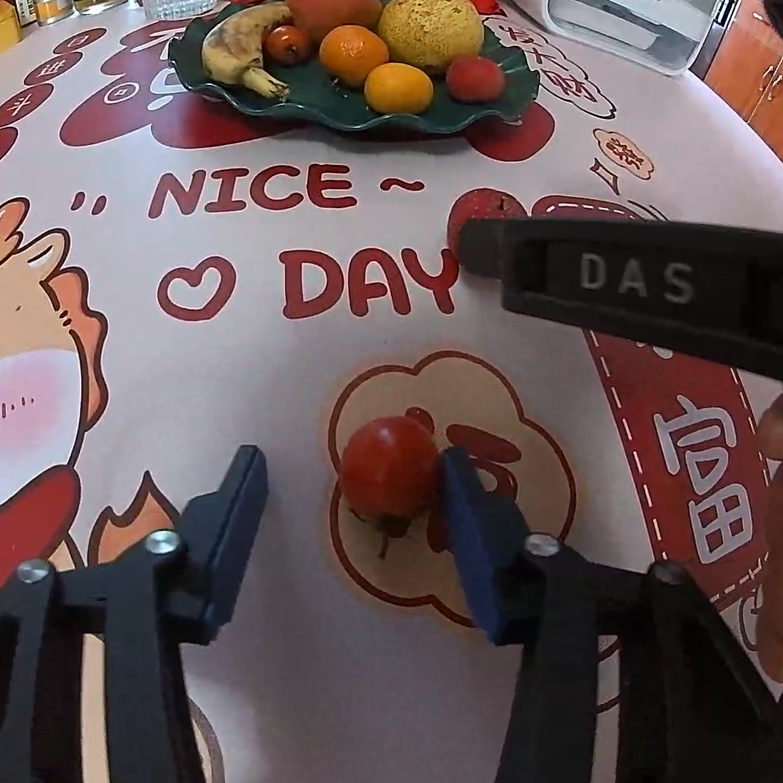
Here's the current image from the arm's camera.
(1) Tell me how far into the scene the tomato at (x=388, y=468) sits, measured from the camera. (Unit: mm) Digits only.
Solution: 108
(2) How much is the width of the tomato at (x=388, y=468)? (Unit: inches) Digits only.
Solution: 1.0
